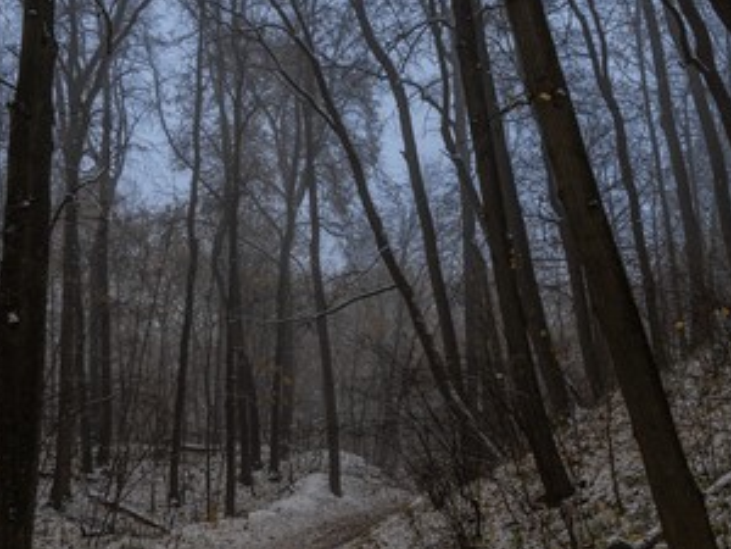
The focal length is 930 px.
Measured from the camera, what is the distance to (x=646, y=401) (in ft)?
21.8

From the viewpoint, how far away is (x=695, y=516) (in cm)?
641

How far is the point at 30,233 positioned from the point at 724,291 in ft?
43.2

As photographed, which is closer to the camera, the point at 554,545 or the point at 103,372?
the point at 554,545

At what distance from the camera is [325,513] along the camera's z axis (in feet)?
75.8

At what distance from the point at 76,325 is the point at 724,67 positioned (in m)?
18.1

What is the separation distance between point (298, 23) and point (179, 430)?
30.4ft

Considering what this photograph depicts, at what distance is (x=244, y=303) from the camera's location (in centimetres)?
3033

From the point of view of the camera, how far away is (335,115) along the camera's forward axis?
15.6 metres

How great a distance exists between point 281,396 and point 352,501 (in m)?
4.84

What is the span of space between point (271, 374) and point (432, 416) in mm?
18404

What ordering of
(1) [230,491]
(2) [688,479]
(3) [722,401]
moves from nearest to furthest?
1. (2) [688,479]
2. (3) [722,401]
3. (1) [230,491]

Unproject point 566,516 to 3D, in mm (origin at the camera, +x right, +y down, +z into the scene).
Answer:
(1972, 2371, 8776)

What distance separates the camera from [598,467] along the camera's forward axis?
12.5 meters

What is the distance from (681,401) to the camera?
45.5 feet

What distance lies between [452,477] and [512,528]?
6.30 ft

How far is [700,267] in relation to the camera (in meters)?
15.5

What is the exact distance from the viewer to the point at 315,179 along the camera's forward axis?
24.1 meters

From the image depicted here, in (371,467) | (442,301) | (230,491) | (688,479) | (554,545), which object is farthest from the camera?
(371,467)

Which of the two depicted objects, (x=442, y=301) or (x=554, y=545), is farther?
(x=442, y=301)

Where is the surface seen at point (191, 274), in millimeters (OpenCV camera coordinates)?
(-3894, 85, 21312)

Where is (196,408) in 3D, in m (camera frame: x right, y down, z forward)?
(-7.14, 5.83, 39.49)
